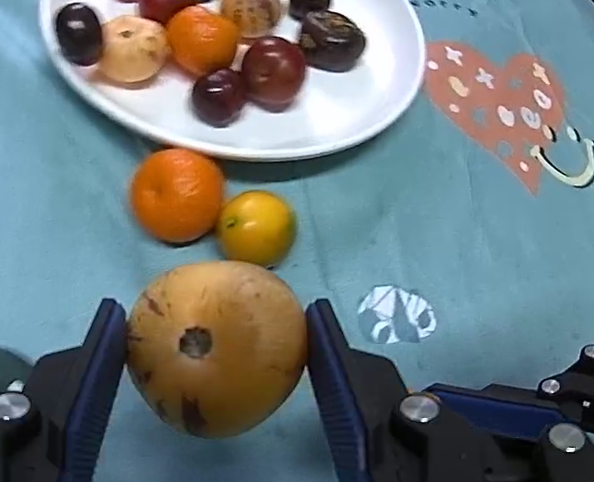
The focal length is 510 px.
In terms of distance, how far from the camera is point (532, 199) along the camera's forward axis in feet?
1.09

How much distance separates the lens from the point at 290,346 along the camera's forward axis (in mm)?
118

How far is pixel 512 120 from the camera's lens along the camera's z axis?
14.18 inches

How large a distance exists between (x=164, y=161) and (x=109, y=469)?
14.4 cm

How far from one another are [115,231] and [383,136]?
174 millimetres

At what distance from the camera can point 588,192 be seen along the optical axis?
1.158ft

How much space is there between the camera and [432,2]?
0.41 meters

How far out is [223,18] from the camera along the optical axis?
0.892 ft

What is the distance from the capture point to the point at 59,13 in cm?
22.4

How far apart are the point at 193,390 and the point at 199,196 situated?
13.6 centimetres

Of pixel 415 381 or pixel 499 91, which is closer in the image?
pixel 415 381

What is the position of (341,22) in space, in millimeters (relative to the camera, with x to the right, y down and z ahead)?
(33, -142, 313)

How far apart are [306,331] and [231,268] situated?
0.079ft

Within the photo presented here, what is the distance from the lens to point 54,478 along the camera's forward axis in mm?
66

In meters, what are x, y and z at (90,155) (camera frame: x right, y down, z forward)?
(-0.112, -0.045, 0.258)

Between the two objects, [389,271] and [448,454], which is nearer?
[448,454]

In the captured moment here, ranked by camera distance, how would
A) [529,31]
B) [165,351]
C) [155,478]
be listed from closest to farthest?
[165,351] < [155,478] < [529,31]

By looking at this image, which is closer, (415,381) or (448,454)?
(448,454)

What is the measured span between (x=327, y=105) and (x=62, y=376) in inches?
10.10

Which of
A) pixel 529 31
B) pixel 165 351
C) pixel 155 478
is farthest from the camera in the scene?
pixel 529 31

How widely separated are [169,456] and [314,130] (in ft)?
0.65

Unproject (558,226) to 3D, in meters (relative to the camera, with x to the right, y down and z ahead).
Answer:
(0.187, -0.005, 0.330)

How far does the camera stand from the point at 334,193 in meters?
0.29
